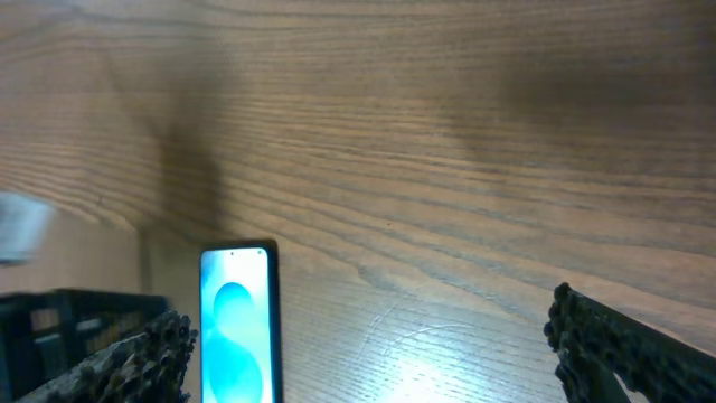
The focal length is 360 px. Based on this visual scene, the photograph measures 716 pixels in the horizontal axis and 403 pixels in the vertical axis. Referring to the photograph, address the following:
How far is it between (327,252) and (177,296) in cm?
15.9

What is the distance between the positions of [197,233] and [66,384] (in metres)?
0.275

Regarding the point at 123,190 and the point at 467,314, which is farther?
the point at 123,190

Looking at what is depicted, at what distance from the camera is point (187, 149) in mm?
337

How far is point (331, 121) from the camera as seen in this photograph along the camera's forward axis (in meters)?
0.275

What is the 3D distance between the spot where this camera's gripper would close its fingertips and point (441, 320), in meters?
0.151

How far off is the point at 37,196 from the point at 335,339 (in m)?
0.426

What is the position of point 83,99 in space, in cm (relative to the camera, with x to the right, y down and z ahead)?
(-31.4, -11.7, 41.7)

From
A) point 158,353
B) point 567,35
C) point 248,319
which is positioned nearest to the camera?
point 158,353

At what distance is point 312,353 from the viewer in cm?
26.4

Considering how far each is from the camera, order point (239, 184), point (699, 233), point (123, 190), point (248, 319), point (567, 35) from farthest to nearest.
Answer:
point (123, 190) > point (239, 184) > point (248, 319) > point (567, 35) > point (699, 233)

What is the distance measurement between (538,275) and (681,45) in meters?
0.144

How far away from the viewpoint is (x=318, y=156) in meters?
0.277

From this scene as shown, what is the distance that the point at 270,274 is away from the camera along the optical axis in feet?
0.907

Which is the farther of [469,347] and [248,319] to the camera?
[248,319]

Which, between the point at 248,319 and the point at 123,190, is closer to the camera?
the point at 248,319

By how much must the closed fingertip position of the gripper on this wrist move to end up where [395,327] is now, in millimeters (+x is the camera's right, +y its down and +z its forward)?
(27, 50, 146)

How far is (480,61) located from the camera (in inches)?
9.19

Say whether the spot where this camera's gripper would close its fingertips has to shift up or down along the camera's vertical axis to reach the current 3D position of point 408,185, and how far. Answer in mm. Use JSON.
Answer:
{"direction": "up", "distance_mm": 45}

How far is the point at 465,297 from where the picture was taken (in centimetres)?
22.4

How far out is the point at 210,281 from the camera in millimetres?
301

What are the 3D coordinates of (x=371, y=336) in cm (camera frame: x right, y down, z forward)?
(1.2, 9.3, 24.7)

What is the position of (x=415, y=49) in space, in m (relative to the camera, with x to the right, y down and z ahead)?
(0.043, -0.105, 0.252)

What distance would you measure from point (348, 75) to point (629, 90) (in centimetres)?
17.6

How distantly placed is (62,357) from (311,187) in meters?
0.181

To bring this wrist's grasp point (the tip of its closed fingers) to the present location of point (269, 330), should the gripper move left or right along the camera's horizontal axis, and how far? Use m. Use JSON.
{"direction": "left", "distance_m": 0.064}

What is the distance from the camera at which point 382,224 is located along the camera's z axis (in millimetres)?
251
